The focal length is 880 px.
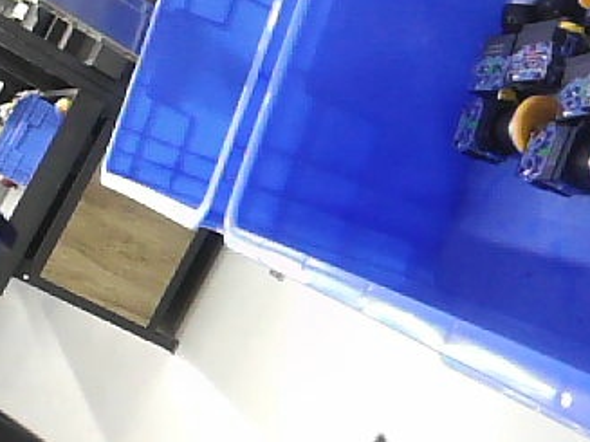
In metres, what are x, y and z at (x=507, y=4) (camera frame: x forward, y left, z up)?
(0.628, -0.144, 0.146)

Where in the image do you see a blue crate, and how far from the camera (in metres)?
(408, 300), 0.370 metres

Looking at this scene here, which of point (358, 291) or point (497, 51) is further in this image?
point (497, 51)

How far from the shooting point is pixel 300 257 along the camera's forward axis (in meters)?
0.468

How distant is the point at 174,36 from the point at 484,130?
49.6cm

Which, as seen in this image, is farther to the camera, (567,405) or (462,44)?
(462,44)

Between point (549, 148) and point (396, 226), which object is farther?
point (396, 226)

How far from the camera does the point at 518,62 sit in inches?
23.15

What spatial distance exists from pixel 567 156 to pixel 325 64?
16.8cm

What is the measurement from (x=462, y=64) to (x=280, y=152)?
5.85 inches

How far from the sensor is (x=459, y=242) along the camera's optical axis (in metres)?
0.628

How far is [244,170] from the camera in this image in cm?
58.5

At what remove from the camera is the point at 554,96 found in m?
0.563

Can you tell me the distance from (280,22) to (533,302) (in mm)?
261

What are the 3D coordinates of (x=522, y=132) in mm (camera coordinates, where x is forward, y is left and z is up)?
(561, -139, 54)

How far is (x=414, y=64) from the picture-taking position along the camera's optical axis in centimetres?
62.3

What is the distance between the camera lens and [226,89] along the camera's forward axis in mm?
1019

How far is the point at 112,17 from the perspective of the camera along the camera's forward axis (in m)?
1.069
